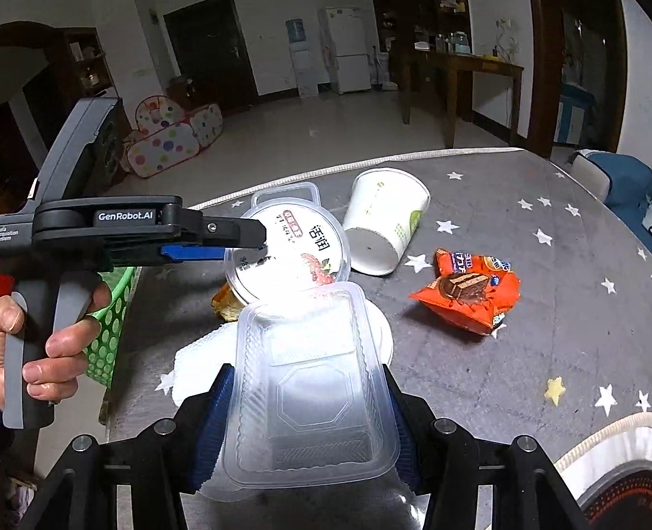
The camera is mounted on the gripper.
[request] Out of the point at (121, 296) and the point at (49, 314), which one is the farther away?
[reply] The point at (121, 296)
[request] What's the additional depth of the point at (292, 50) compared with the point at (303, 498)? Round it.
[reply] Approximately 3.49 metres
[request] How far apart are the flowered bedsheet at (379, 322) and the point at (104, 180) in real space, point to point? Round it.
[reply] Not in view
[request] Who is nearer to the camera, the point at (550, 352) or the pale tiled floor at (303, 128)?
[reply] The point at (550, 352)
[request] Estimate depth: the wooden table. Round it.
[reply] Approximately 1.73 metres
